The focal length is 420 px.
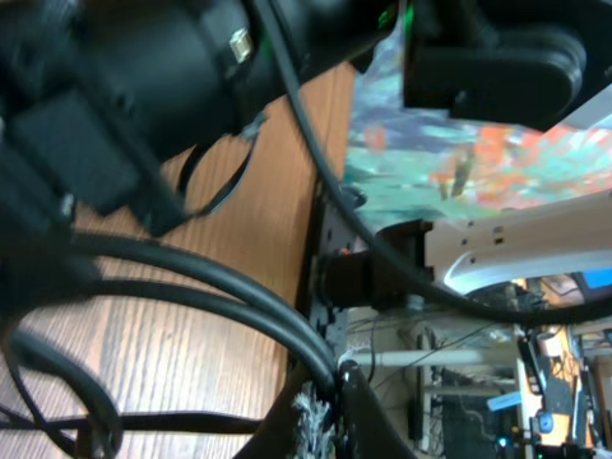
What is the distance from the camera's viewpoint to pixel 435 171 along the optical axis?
3.987 feet

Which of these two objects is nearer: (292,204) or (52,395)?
(52,395)

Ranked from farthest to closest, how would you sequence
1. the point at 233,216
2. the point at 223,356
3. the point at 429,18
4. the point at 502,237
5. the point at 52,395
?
the point at 233,216 → the point at 223,356 → the point at 502,237 → the point at 52,395 → the point at 429,18

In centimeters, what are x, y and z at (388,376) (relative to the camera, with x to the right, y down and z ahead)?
(44.2, 78.8, 218.6)

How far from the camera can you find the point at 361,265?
1.397ft

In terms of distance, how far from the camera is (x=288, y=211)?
1.617ft

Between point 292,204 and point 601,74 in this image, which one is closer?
point 601,74

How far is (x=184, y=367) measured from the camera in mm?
353

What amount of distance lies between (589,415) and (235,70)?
2.218 meters

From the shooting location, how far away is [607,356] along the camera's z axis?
200.8cm

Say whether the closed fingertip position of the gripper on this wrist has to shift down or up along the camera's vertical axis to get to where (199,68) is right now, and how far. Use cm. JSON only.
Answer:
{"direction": "up", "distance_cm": 8.3}

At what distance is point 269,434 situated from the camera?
0.060 m

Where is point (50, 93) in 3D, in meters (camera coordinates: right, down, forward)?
(-0.059, -0.031, 0.099)

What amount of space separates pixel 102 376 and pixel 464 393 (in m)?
2.372

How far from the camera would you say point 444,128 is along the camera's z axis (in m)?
1.046

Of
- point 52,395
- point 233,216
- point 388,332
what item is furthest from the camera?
point 388,332

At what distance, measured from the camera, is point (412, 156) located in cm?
116.6

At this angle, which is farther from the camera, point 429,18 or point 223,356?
point 223,356

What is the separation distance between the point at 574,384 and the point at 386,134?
1297mm

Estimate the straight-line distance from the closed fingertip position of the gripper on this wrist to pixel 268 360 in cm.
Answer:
34.8

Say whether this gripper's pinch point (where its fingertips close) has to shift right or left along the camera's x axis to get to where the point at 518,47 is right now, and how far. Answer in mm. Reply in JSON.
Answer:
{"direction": "right", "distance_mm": 61}

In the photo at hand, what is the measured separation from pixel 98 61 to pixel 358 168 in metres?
1.175

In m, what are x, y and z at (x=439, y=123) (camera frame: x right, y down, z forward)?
(0.340, -0.271, 1.034)

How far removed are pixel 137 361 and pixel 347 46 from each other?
282 mm

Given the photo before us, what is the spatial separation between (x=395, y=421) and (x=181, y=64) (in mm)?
2358

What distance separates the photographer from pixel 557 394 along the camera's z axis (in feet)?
4.359

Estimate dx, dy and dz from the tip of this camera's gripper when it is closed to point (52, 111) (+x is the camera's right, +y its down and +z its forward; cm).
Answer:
(-6.4, -6.1, 0.5)
